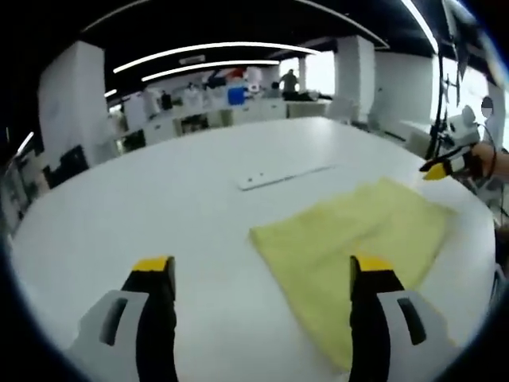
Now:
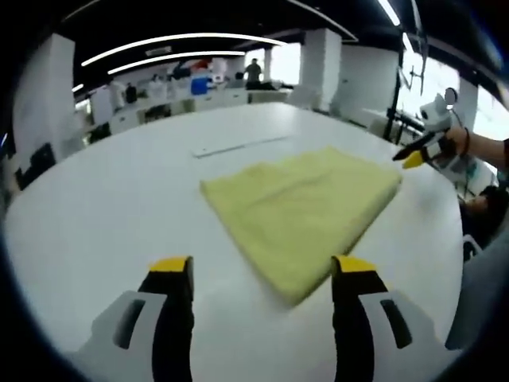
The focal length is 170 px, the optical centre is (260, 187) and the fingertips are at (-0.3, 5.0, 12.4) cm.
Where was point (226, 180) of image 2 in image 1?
[278, 228]
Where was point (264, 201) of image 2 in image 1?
[322, 261]
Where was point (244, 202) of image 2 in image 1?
[301, 261]
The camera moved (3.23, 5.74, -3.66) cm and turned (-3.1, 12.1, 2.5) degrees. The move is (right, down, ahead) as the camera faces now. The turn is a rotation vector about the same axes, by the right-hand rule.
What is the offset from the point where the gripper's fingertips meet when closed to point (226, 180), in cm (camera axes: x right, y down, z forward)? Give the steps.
Match in image 1: (278, 228)
Lens distortion: small
Without the rotation = (278, 228) rotated by (3.1, -12.1, -2.5) degrees = (244, 218)
Shift in y = 218 - 180 = 38 px
Pixels from centre = 218 - 187 = 31 px
Depth = (focal length * move down - pixels from centre * move ahead) / shift = (170 * 5.74 - 31 * (-3.66)) / 38 = (975.8 - (-113.46)) / 38 = 1089.26 / 38 = 28.7 cm
Right of the camera ~ -5.9 cm
Down from the camera ~ -1.2 cm
From the fingertips = (right, down, depth) - fingertips = (-5.9, -1.2, 28.7) - (-0.3, 5.0, 12.4) = (-5.6, -6.2, 16.3) cm
Between the fingers? no
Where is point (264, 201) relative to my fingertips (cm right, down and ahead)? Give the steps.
Match in image 1: (322, 261)
Lens distortion: too large to triangulate
Depth by eye ~ 24.0 cm
Right of the camera = (x - centre x) * depth / focal length = (264 - 260) * 24.0 / 170 = 0.6 cm
Down from the camera = (y - centre y) * depth / focal length = (201 - 187) * 24.0 / 170 = 2.0 cm
From the fingertips = (right, down, depth) - fingertips = (0.6, 2.0, 24.0) - (-0.3, 5.0, 12.4) = (0.9, -3.0, 11.6) cm
Between the fingers? no
